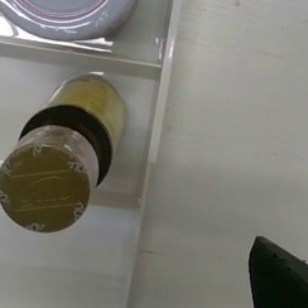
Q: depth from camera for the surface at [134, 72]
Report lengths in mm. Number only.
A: 287
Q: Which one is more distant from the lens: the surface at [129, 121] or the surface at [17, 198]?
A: surface at [129, 121]
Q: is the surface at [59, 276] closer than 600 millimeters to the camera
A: Yes
